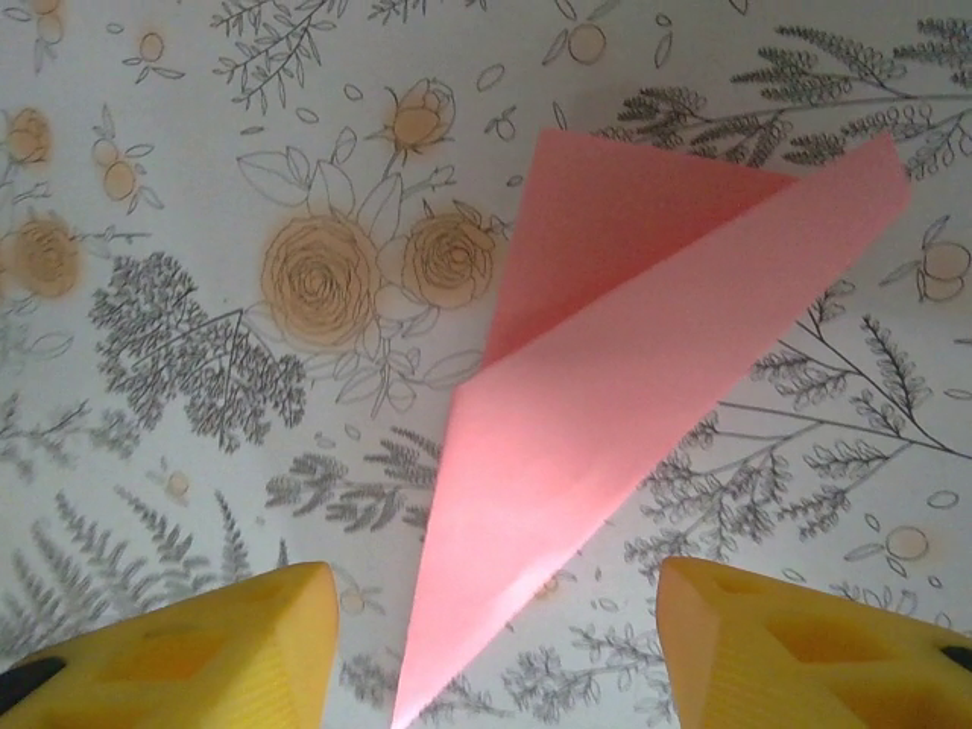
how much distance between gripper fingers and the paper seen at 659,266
The paper seen at 659,266 is 7.0 centimetres away.

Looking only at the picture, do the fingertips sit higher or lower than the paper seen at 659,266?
The fingertips are lower in the picture.

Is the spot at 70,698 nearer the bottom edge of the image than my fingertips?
Yes.

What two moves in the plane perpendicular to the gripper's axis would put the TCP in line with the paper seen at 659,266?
The gripper should go 3.3 centimetres to the right and 3.9 centimetres up.

